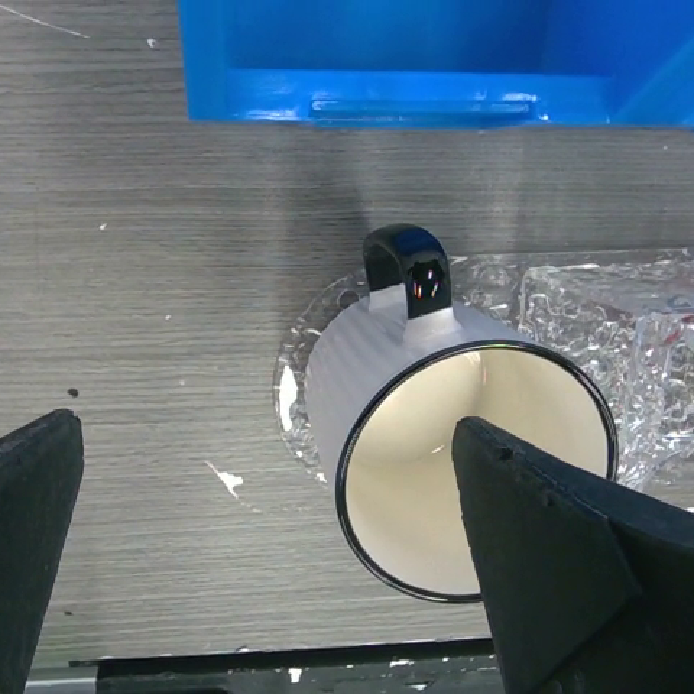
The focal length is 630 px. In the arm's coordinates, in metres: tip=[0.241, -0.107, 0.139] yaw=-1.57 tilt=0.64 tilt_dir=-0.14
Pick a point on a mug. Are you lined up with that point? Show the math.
Mug: pixel (418, 365)
Going straight down, the gripper lands at: (240, 323)
Gap right in the image ≈ 0.045 m
Gap up in the image ≈ 0.007 m (measured parallel to the ground, though from here the point appears below the landing spot)
Image right, in the arm's axes = (cos(yaw), sin(yaw)) = (cos(-1.57), sin(-1.57)) = (0.001, -1.000)
Image up, in the arm's axes = (-sin(yaw), cos(yaw)) = (1.000, 0.001)
Move = gap right · image right + gap up · image up = 0.045 · (0.001, -1.000) + 0.007 · (1.000, 0.001) = (0.007, -0.045) m
Goal = tip + move = (0.241, -0.107) + (0.007, -0.045) = (0.248, -0.152) m
Length of the move = √(0.007² + (-0.045)²) = 0.046 m
Lined up (within 0.02 m)? 0.046 ≥ 0.02, so no
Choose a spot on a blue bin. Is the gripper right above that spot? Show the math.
Blue bin: pixel (313, 75)
Going straight down, the gripper lands at: (240, 323)
Gap right in the image ≈ 0.021 m
Gap up in the image ≈ 0.090 m
Image right, in the arm's axes = (cos(yaw), sin(yaw)) = (cos(-1.57), sin(-1.57)) = (0.001, -1.000)
Image up, in the arm's axes = (-sin(yaw), cos(yaw)) = (1.000, 0.001)
Move = gap right · image right + gap up · image up = 0.021 · (0.001, -1.000) + 0.090 · (1.000, 0.001) = (0.090, -0.021) m
Goal = tip + move = (0.241, -0.107) + (0.090, -0.021) = (0.331, -0.128) m
Length of the move = √(0.090² + (-0.021)²) = 0.092 m
Lined up (within 0.02 m)? 0.092 ≥ 0.02, so no
